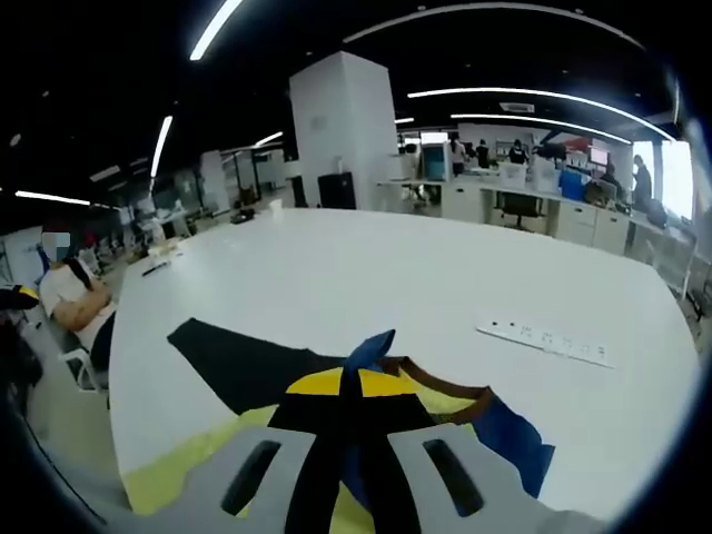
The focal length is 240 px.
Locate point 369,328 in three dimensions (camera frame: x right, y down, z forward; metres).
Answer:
(0.030, 0.102, 0.379)

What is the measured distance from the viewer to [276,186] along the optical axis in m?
5.895

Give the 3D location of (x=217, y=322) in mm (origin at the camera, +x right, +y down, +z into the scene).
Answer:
(-286, 117, 433)

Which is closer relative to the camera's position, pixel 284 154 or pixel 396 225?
pixel 396 225

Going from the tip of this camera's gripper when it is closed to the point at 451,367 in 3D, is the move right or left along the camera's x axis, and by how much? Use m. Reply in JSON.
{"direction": "right", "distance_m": 0.124}

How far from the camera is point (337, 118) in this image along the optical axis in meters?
2.425

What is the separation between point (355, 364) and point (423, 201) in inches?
164.64

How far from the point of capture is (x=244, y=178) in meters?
5.787

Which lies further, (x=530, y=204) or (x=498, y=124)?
(x=498, y=124)

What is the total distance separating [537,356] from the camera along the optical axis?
0.249 m

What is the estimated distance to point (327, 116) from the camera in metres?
2.488

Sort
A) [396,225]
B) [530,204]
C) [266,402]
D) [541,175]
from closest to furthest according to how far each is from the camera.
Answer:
[266,402] → [396,225] → [541,175] → [530,204]

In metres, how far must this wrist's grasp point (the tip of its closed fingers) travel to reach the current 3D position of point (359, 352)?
0.010

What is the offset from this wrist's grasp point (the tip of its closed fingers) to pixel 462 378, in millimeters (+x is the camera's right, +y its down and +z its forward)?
(133, 91, 131)

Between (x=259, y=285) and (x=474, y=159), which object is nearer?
(x=259, y=285)

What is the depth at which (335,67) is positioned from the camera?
6.828ft

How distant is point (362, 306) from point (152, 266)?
41.36 inches

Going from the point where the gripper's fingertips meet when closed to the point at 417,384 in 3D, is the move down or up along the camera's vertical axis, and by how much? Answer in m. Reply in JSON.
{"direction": "down", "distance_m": 0.093}

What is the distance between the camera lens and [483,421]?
19.0cm

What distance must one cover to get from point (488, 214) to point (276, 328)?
256.6 cm

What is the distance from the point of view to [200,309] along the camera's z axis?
0.483 meters

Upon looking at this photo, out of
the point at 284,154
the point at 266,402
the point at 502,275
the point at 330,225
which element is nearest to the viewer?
the point at 266,402

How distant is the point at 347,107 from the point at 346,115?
3.97 inches

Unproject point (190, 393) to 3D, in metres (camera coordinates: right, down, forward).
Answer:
(-0.249, 0.195, 0.261)

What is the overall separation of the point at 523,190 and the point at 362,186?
1805mm

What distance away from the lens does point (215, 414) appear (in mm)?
233

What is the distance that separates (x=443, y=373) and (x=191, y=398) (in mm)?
368
